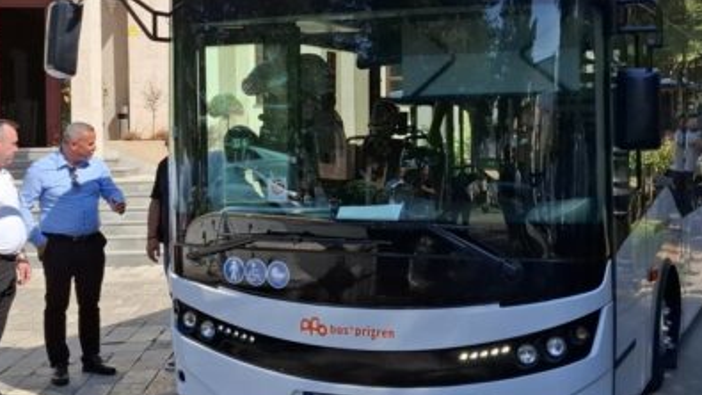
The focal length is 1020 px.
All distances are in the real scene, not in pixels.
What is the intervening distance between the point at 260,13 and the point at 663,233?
320cm

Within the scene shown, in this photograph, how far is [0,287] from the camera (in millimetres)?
6630

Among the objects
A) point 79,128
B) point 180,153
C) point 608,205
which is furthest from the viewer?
point 79,128

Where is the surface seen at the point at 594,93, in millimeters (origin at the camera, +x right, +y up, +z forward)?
(1247, 531, 5127)

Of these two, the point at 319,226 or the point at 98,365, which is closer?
the point at 319,226

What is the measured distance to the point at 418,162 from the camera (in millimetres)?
5448

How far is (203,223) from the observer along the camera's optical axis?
19.7 ft

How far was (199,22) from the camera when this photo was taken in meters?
6.06

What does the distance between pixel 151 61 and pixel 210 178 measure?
14.4 m

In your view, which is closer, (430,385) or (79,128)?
(430,385)

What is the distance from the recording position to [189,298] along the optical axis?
6.11m

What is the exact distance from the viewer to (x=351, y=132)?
563 cm

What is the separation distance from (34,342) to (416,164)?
17.0 ft

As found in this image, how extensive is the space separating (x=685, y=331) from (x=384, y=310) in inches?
176

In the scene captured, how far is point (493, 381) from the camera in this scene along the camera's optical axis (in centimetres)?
527

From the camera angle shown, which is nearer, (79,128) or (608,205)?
(608,205)

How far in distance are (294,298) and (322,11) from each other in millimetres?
1606

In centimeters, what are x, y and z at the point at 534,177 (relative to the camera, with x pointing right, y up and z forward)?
(93, 10, 515)

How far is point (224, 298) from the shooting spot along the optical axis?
590 centimetres

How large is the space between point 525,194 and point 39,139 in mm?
17933

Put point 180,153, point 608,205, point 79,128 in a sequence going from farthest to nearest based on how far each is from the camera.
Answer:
point 79,128
point 180,153
point 608,205

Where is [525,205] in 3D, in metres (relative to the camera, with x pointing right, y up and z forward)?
(0.89, -0.04, 5.17)

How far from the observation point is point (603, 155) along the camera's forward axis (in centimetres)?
513
